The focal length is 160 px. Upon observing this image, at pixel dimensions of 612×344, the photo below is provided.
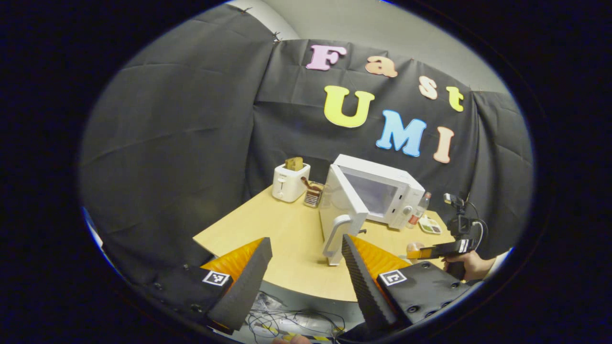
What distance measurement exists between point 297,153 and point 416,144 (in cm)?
91.4

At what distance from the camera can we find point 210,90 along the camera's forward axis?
590 millimetres

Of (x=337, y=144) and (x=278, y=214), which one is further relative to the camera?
(x=337, y=144)

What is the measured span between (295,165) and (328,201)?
29.9 centimetres

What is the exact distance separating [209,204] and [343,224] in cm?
85.1

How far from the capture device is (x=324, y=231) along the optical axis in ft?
1.67

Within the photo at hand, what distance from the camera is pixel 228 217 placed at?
0.55 m

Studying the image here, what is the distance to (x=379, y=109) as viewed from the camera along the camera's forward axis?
3.006ft

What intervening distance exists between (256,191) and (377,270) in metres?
1.24

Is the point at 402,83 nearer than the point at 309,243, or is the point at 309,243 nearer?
the point at 309,243

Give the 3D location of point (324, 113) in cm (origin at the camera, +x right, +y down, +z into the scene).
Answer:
(12.9, -48.7, 99.4)

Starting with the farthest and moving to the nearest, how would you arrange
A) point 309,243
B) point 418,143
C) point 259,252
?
1. point 418,143
2. point 309,243
3. point 259,252

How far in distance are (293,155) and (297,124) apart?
0.26 metres

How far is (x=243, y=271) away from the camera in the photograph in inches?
3.08

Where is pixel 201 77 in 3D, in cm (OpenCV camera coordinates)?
(-55.1, -57.8, 48.7)

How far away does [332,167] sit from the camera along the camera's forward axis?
0.62 metres

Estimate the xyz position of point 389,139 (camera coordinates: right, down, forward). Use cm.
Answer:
(60.3, -29.1, 96.0)

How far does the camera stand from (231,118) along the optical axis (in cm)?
83.5

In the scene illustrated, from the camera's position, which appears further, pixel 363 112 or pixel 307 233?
pixel 363 112

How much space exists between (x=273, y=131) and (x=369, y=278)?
1131 mm

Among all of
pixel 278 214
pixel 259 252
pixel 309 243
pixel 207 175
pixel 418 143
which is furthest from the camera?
pixel 418 143

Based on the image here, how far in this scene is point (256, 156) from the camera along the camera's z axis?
115.6cm

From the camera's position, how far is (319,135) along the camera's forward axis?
3.413 ft
